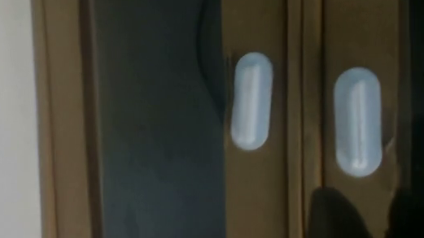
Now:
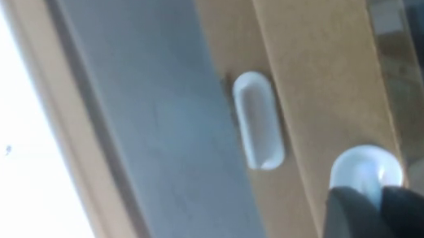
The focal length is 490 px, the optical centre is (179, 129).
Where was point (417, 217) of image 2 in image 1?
on the gripper
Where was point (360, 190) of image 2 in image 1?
moved
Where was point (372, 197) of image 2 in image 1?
moved
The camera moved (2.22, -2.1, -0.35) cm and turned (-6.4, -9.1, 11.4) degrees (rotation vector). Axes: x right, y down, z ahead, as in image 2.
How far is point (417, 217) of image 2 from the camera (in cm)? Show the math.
In image 1: it moves with the camera, so can't triangulate
Estimated depth ≈ 9.8 cm
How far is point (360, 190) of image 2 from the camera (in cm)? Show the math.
In image 1: it moved, so can't triangulate
Estimated depth ≈ 11.1 cm
